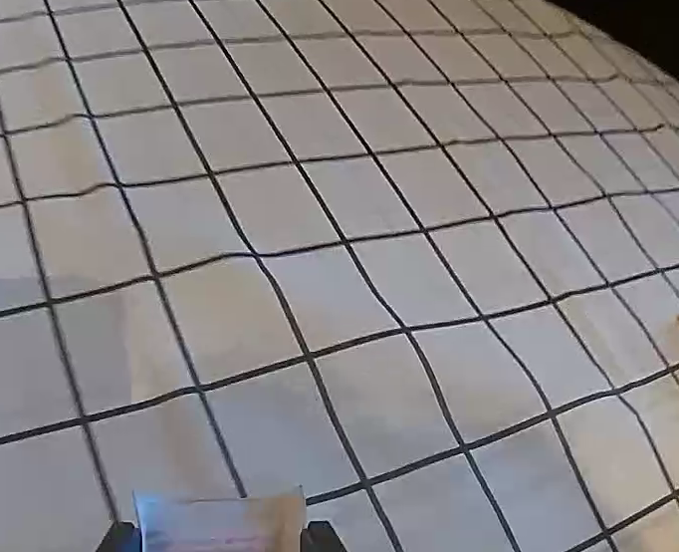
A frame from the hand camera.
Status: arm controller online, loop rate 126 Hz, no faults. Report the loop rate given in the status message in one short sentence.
The loop rate is 126 Hz.

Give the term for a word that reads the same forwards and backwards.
A palindrome

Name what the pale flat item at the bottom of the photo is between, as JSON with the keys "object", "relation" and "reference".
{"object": "pale flat item", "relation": "between", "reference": "two dark gripper fingers"}

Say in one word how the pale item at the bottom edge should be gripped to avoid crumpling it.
Gently

From the camera, how far is the grid-patterned tablecloth at pixel (128, 218)?
272 mm

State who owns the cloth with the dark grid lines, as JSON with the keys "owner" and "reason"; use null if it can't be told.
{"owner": null, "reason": "The photo doesn't show who owns the cloth."}

Point (7, 33) or point (598, 64), farther from camera?
point (598, 64)

